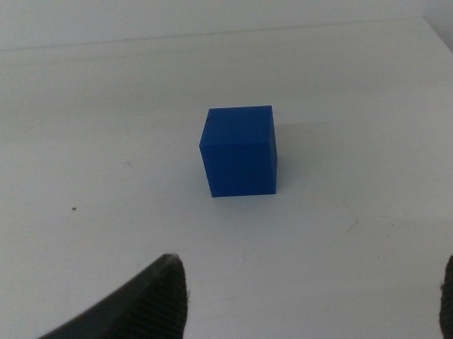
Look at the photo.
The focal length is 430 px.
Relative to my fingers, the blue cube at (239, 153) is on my left.
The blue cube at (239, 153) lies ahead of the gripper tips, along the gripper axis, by 7.5 in.
